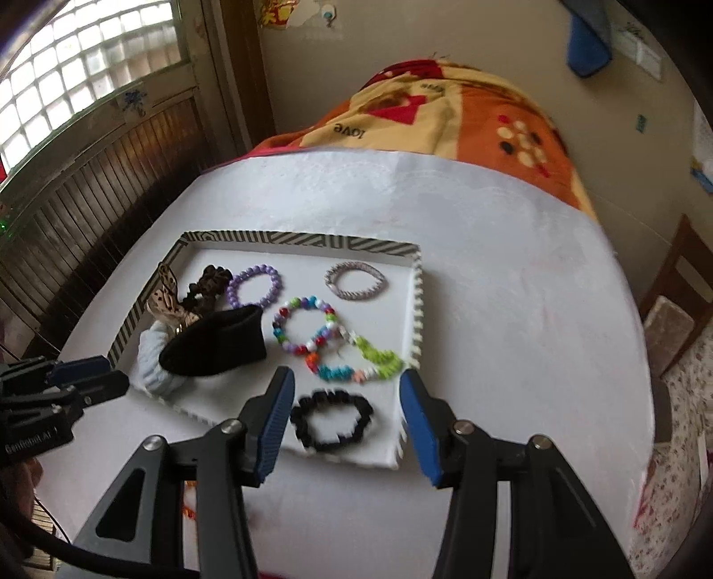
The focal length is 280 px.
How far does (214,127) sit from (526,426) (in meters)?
0.87

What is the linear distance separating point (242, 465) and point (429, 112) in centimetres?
52.2

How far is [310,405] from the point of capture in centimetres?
22.1

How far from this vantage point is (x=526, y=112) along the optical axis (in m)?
0.36

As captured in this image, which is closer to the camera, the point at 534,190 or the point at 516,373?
the point at 516,373

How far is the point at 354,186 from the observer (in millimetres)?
359

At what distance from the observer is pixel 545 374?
0.22m

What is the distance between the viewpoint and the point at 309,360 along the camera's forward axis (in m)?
0.25

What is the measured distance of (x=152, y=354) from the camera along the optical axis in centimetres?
22.2

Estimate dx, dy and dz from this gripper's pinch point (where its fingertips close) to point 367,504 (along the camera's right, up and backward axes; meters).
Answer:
(0.017, -0.125, -0.047)

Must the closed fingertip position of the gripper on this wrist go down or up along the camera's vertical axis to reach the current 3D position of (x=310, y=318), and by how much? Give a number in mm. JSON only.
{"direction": "up", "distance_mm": 22}

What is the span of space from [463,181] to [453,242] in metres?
0.10

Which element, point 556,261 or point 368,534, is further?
point 556,261

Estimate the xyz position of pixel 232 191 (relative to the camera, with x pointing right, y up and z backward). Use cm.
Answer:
(-19.4, 19.5, -41.6)

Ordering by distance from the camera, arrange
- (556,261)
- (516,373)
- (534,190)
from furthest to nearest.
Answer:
(534,190) > (556,261) > (516,373)

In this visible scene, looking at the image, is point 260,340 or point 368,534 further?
point 260,340

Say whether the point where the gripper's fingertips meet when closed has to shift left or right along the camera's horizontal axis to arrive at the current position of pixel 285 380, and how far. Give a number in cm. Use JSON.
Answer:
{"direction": "left", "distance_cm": 2.5}

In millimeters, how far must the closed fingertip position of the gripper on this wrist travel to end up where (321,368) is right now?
115

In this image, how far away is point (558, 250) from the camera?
0.29 metres

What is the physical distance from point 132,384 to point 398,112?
1.864 ft

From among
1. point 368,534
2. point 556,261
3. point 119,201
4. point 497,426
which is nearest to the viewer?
point 368,534

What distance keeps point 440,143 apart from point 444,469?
1.417 ft

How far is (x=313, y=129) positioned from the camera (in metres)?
0.48

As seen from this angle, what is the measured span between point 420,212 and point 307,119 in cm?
57.4

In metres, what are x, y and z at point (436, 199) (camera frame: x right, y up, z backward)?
(0.121, 0.140, -0.330)

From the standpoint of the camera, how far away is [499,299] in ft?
0.92

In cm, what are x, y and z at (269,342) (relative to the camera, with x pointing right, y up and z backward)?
(-7.7, -3.9, -27.0)
